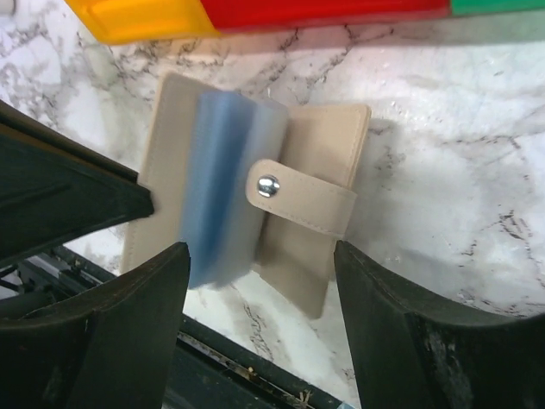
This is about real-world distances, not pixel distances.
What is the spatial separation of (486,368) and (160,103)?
0.473 feet

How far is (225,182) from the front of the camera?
0.513 ft

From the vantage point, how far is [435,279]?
16.5 centimetres

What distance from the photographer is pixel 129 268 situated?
0.168 m

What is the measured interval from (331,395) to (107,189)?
178 mm

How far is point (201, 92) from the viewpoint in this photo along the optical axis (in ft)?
0.504

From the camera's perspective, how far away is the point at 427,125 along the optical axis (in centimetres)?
16.2

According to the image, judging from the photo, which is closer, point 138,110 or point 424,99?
point 424,99

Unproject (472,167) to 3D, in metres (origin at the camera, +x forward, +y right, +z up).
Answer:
(0.153, 0.091, 0.017)

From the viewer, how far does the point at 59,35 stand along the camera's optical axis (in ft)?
1.134

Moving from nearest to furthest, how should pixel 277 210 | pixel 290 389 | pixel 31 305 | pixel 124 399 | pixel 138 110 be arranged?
1. pixel 124 399
2. pixel 277 210
3. pixel 290 389
4. pixel 138 110
5. pixel 31 305

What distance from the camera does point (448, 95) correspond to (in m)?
0.156

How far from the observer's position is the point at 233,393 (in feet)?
0.816

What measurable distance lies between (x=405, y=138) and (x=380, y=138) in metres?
0.012

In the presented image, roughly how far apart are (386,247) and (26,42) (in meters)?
0.452

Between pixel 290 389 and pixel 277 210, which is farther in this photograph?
pixel 290 389

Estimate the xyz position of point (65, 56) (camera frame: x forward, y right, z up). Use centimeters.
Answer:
(34.2, -21.1, 15.0)

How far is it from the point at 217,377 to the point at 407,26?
26.1 cm

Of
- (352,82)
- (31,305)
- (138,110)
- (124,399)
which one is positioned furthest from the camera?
(31,305)

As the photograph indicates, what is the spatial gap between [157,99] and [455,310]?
13.6 centimetres

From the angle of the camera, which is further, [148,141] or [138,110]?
[138,110]

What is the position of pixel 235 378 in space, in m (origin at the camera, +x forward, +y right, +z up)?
(0.251, -0.027, -0.130)

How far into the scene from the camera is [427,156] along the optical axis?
0.163m
